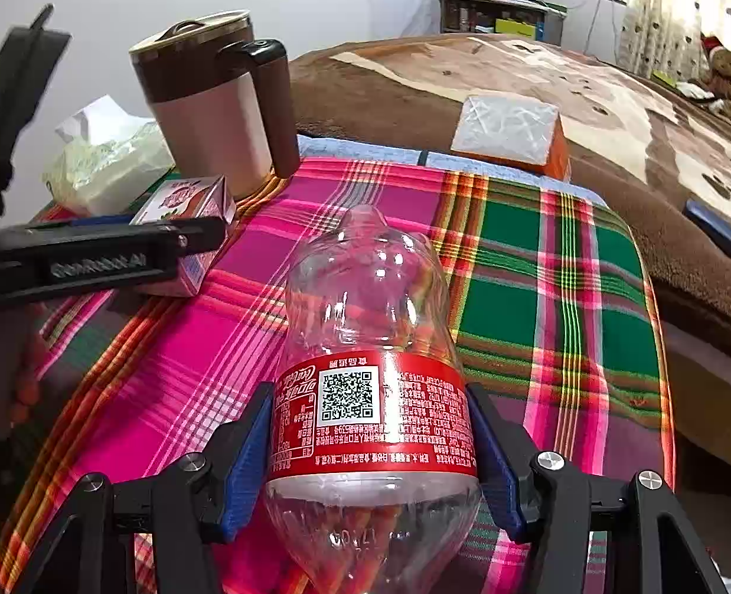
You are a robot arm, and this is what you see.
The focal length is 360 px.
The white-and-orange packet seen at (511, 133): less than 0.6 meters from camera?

Yes

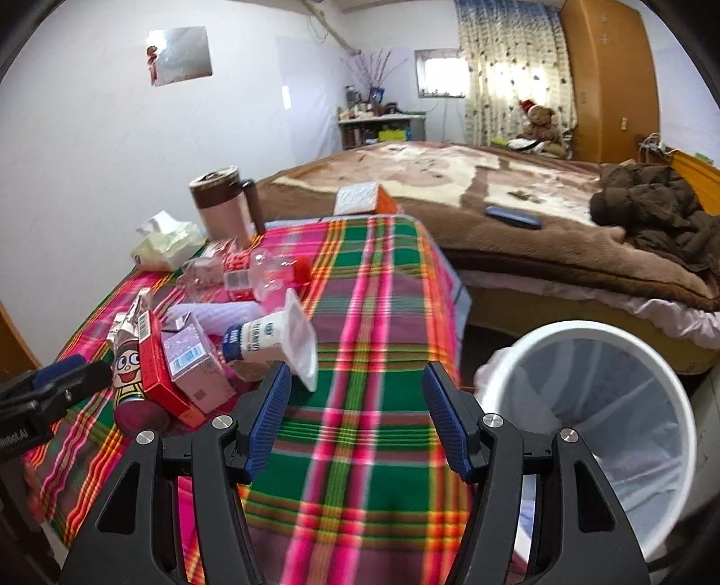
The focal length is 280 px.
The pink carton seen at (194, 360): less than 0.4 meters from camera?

Yes

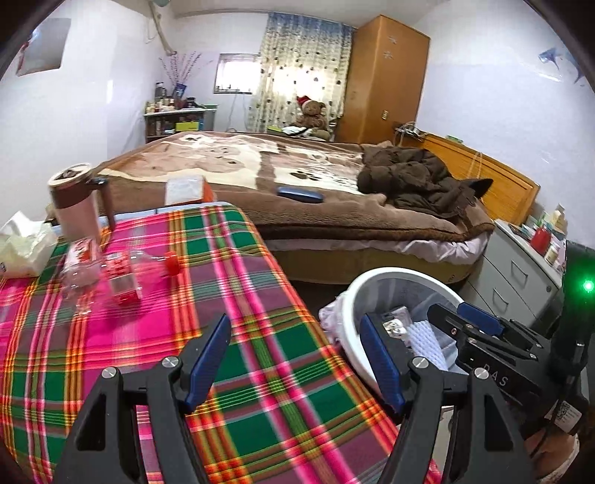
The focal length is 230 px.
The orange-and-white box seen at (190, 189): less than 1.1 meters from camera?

Yes

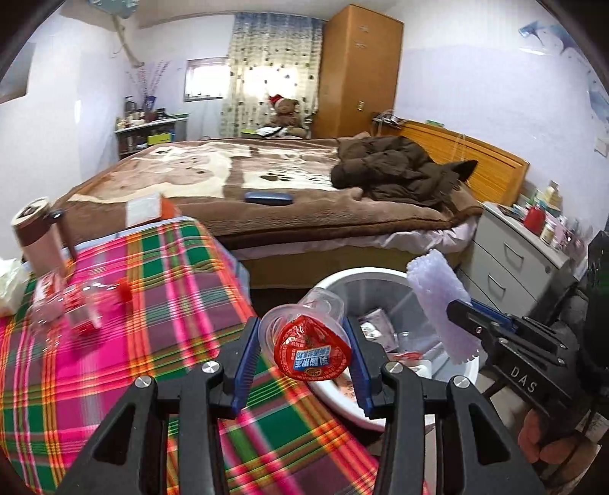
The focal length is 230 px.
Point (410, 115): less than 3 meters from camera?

Yes

